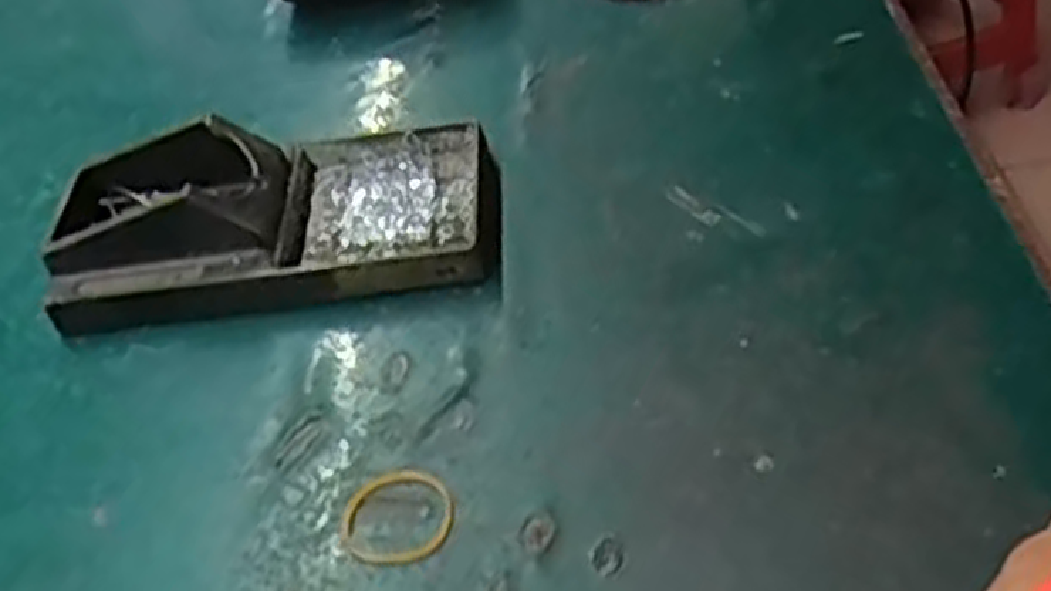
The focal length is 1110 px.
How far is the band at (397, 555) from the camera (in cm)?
33.9
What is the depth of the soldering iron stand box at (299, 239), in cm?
42.4
